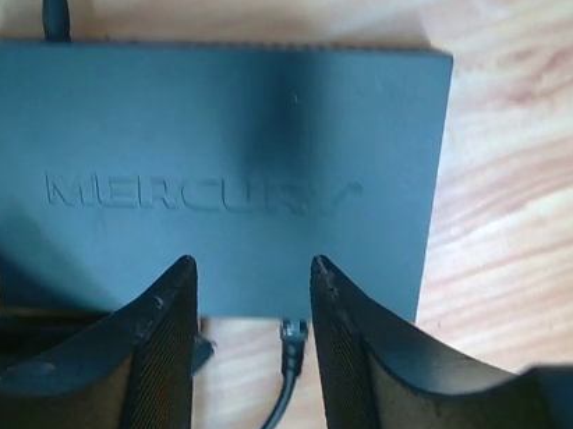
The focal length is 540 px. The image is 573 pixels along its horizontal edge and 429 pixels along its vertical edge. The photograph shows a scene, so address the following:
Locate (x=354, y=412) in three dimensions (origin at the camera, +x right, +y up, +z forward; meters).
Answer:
(0.010, -0.028, 0.077)

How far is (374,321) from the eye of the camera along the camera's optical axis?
9.8 cm

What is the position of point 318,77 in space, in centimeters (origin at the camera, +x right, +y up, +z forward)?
(1.0, 4.3, 16.8)

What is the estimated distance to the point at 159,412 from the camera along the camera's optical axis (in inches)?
3.36

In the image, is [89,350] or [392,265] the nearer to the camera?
[89,350]

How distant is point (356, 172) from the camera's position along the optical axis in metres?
0.180

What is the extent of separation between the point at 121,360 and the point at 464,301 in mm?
183

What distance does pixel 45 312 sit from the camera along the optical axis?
0.209 m

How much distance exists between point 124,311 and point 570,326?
0.205m

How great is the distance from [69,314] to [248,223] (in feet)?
0.261

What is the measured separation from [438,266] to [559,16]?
102 mm

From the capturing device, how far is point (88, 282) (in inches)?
7.76

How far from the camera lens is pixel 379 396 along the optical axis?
0.064 m

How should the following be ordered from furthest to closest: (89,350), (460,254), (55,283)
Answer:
(460,254), (55,283), (89,350)

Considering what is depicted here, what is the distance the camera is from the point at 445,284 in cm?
22.7

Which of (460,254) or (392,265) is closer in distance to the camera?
(392,265)

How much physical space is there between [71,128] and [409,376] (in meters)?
0.144

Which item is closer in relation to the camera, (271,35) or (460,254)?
(271,35)

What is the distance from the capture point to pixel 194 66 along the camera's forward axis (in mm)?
166

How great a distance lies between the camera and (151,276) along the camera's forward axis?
196 millimetres

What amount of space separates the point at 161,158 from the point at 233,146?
0.025 m

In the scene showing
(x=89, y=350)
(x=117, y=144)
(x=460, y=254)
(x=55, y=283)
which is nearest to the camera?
(x=89, y=350)

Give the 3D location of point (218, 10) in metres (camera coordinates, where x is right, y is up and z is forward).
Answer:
(-0.024, 0.071, 0.185)
